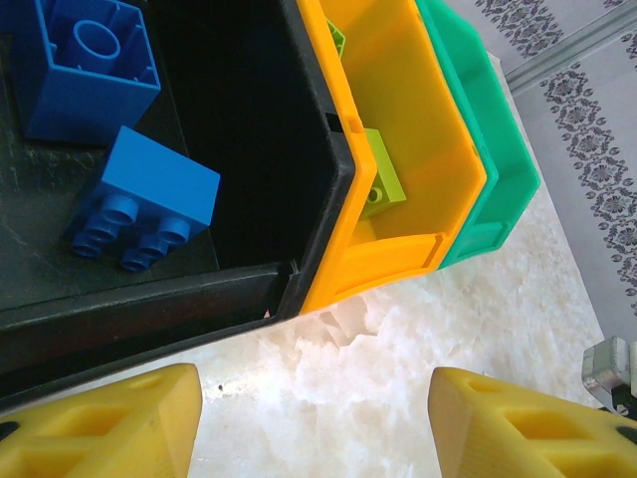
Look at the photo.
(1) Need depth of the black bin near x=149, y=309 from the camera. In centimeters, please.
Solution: 10.7
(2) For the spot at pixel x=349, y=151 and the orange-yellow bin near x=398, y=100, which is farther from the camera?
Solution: orange-yellow bin near x=398, y=100
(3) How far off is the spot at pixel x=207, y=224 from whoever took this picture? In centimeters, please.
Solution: 12.0
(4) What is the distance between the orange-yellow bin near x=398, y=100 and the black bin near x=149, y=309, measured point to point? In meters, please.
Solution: 0.193
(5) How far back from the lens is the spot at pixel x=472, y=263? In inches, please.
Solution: 14.2
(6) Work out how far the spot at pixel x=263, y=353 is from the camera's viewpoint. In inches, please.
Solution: 7.0
